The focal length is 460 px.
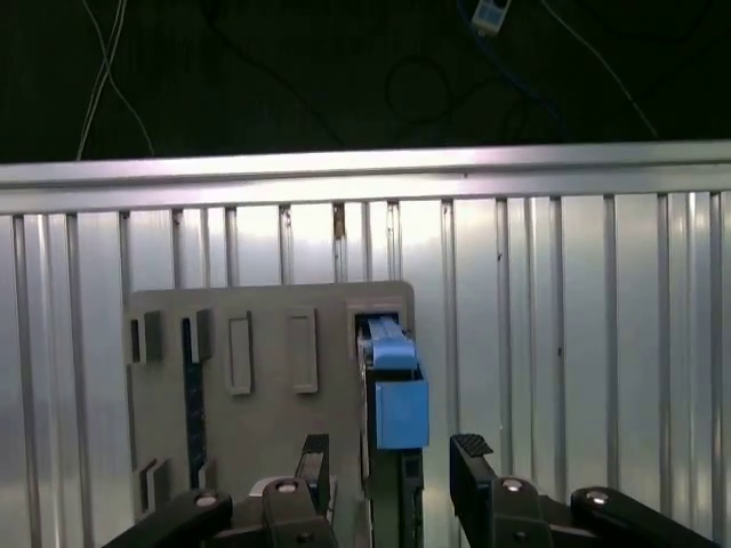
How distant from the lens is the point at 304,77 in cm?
114.1

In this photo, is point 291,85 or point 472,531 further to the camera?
point 291,85

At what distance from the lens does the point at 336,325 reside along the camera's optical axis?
1.064ft

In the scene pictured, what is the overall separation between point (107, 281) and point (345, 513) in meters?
0.244

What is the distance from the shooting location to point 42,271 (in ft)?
1.093

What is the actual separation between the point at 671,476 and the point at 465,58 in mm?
1064

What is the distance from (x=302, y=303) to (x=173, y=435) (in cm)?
13.6

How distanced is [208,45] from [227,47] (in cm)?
5.0

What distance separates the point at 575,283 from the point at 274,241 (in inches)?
8.75

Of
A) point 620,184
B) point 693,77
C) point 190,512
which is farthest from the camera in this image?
point 693,77

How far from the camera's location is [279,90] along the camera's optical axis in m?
1.144

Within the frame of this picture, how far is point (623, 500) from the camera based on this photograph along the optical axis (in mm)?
108

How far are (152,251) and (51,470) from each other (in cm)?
18.3

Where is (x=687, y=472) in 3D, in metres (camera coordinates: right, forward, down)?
(0.240, 0.332, 0.143)

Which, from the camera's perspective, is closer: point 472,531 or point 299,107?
point 472,531

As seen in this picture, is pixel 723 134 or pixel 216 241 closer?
pixel 216 241

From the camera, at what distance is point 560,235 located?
33.2 cm

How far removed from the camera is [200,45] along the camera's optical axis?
3.746 feet

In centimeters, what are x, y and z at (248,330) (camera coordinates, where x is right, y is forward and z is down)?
(-8.0, 31.9, 3.6)

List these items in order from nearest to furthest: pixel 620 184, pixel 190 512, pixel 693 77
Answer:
pixel 190 512, pixel 620 184, pixel 693 77

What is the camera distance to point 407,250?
33.1 cm

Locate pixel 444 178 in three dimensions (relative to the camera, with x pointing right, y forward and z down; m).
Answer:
(0.060, 0.330, -0.073)

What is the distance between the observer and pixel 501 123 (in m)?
1.141
